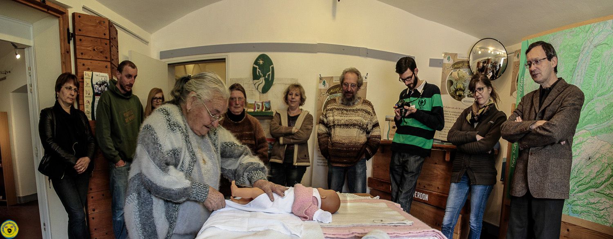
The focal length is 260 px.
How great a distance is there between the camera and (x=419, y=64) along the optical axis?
392 cm

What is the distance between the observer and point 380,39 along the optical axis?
3863mm

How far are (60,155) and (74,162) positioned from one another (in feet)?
0.39

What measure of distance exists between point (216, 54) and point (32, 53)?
77.2 inches

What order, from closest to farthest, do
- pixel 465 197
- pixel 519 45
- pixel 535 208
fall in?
1. pixel 535 208
2. pixel 465 197
3. pixel 519 45

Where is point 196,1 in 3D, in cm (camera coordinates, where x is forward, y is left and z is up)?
(388, 164, 176)

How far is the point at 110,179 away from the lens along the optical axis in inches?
105

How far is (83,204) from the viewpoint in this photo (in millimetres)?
2459

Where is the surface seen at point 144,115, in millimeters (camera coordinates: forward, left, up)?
(3123, 1939, 47)

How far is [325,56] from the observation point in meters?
3.78

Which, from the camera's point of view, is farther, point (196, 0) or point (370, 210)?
point (196, 0)

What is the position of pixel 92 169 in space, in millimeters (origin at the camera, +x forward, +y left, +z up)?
(2494, 2050, -480)

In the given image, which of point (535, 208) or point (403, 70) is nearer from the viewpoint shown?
point (535, 208)

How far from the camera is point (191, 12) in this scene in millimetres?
4094

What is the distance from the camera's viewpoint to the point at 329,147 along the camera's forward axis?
288 cm

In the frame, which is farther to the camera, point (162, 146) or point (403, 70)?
point (403, 70)

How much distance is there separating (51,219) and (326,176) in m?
3.12

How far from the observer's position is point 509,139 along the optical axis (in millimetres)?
1908

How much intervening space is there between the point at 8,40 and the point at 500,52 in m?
5.36

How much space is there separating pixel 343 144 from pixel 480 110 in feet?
4.30

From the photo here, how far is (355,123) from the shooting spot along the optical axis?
110 inches

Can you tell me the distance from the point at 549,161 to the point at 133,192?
249cm

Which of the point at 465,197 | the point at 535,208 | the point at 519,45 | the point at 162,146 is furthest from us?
the point at 519,45
